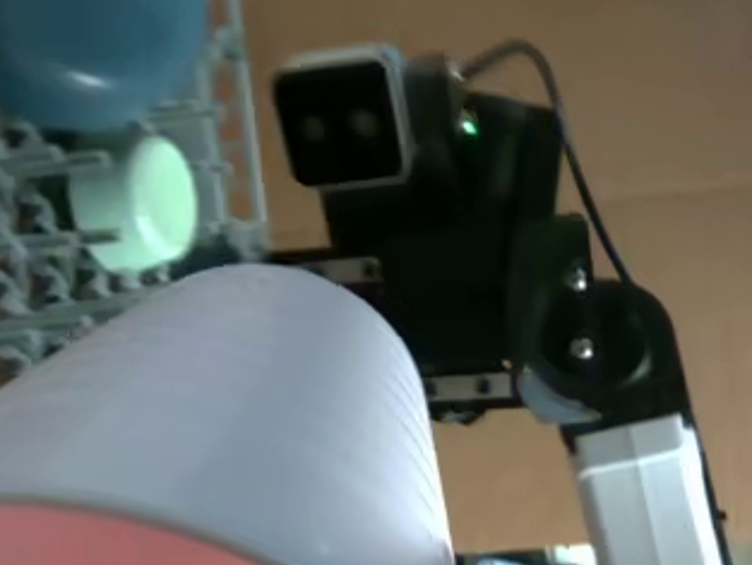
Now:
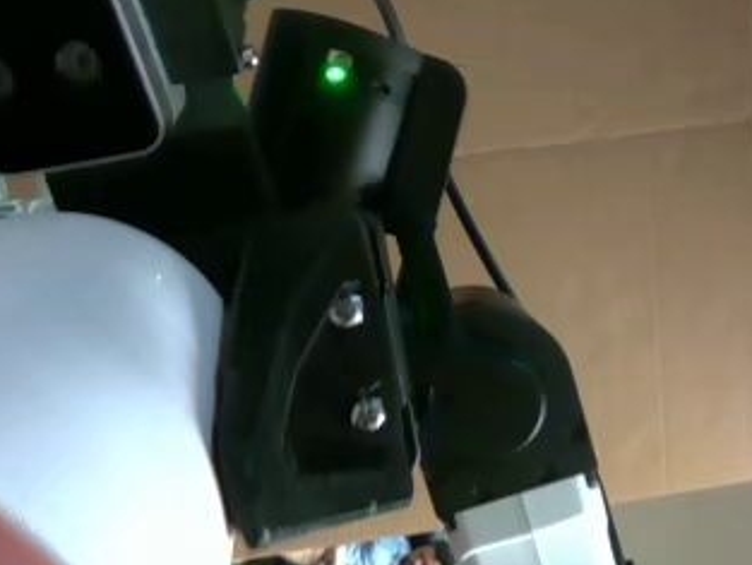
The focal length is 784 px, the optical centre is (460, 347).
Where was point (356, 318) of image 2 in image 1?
moved
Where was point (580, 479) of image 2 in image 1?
[677, 418]
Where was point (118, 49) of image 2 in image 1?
moved
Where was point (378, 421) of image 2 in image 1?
moved
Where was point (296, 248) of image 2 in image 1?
moved
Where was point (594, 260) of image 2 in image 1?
[737, 299]
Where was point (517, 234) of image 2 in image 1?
[663, 271]
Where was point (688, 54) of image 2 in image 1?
out of view
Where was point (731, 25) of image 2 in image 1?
out of view
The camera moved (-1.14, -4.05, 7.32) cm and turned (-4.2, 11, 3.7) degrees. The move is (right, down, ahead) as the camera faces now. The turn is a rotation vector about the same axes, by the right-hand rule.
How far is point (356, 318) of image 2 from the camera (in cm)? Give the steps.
In image 1: it moved, so can't triangulate
Estimated depth ≈ 15.9 cm
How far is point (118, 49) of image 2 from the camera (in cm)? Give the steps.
In image 1: it moved, so can't triangulate
Estimated depth ≈ 16.1 cm
